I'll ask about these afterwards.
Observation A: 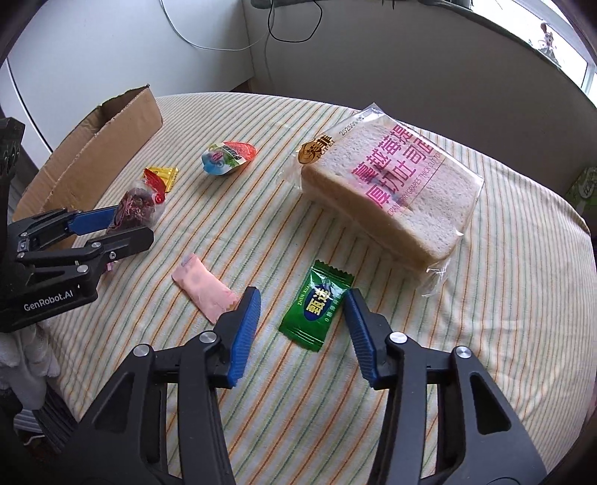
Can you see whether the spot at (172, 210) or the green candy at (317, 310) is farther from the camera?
The spot at (172, 210)

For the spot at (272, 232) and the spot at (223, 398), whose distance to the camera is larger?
The spot at (272, 232)

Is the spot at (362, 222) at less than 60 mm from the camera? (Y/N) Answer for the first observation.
N

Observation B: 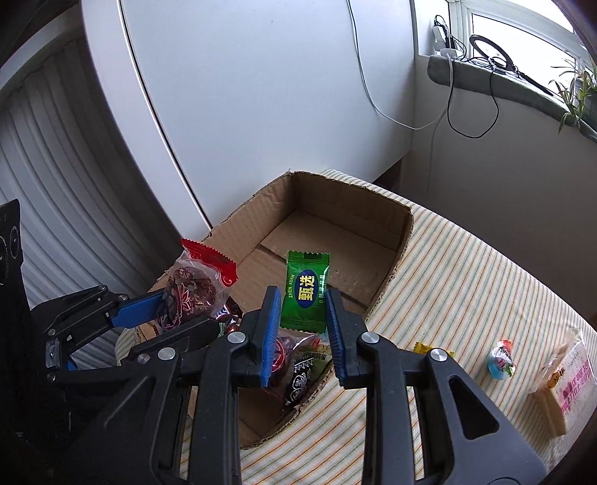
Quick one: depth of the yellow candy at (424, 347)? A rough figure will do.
165 mm

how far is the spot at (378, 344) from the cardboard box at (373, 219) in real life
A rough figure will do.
191 mm

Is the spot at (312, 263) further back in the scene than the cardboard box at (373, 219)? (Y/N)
N

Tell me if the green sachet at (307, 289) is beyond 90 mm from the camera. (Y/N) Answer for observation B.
Y

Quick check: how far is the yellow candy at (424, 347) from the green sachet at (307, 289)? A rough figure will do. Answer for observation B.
137 mm

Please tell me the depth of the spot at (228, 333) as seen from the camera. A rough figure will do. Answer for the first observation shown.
79 mm

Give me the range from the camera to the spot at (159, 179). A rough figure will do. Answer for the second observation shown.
205 mm

